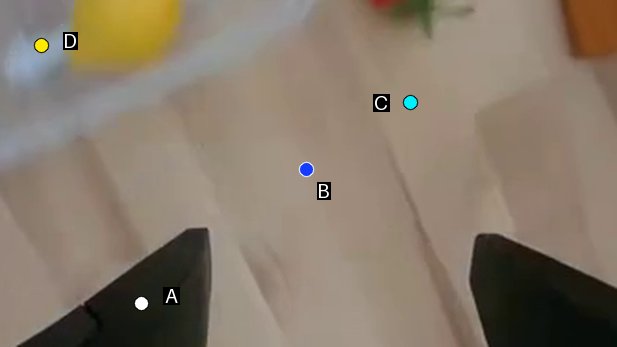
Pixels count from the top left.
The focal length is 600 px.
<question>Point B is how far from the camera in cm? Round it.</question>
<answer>roughly 31 cm</answer>
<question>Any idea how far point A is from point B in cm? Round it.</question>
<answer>roughly 24 cm</answer>
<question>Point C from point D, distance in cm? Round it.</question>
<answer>roughly 18 cm</answer>
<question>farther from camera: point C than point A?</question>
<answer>yes</answer>
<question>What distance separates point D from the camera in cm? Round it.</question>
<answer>roughly 28 cm</answer>
